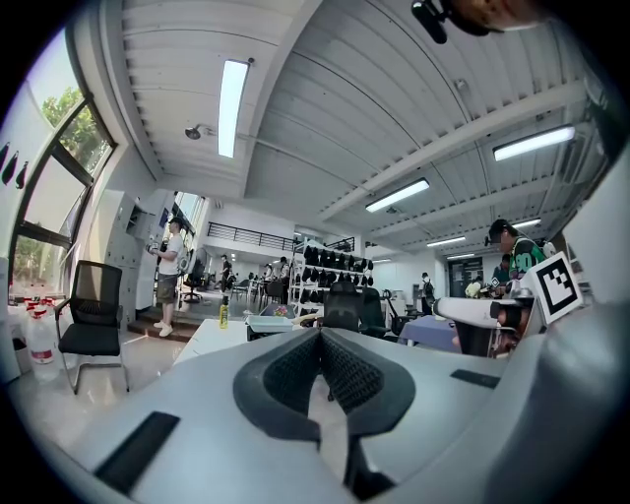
1. Which sits in front relative to the camera, pixel column 391, row 220 or pixel column 344, row 162?
pixel column 344, row 162
2. Checking: how far is pixel column 257, row 165 from pixel column 246, row 266 in meters?
3.84
3. How far does the camera sit from pixel column 257, row 165 in meters?
2.18
4. How far back from the lens is pixel column 246, row 266 in meters?
5.11
5. Guess how far pixel column 194, row 280 is from the lens. Use meters.
3.47
6. Which is farther away in this picture, pixel column 247, row 188 or pixel column 303, row 140?
pixel column 247, row 188
7. How distant is pixel column 194, row 280 from pixel column 247, row 188 in meters?
2.98
8. How far off is pixel column 391, row 220 from pixel column 344, row 162 in meters?
2.38
